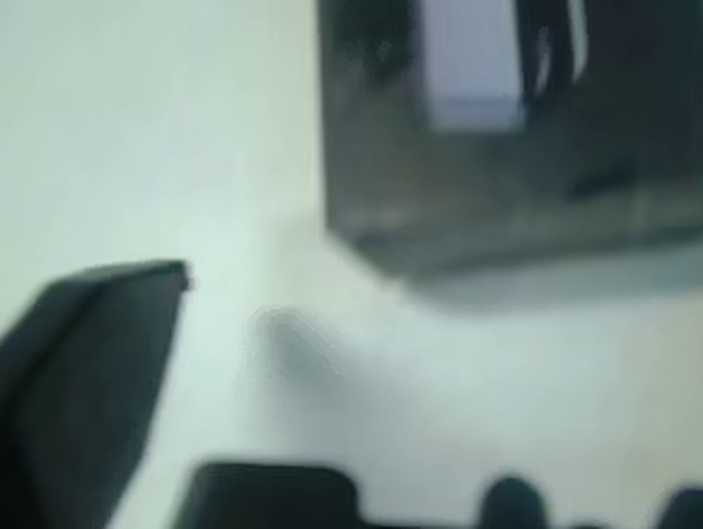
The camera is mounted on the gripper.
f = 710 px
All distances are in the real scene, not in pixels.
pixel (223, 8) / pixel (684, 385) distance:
5.2 in
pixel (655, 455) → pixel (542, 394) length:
1.0 in
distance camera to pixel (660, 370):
5.2 in
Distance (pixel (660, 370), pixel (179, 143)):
4.6 in
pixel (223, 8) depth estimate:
7.0 in
